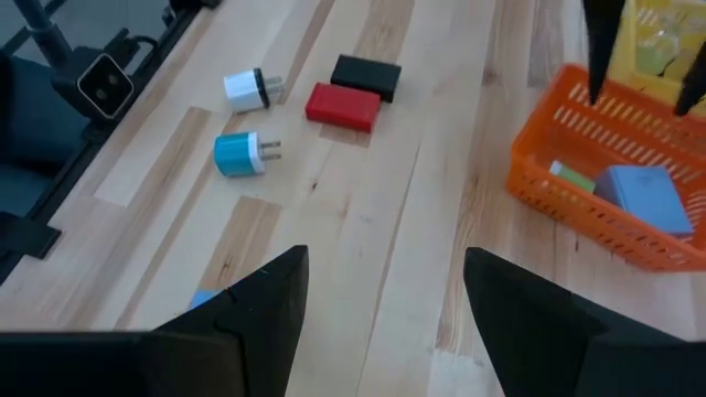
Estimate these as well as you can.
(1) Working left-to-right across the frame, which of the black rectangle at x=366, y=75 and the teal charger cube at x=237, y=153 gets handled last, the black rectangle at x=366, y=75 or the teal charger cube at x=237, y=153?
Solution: the black rectangle
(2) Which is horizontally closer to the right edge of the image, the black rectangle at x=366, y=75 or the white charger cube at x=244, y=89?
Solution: the black rectangle
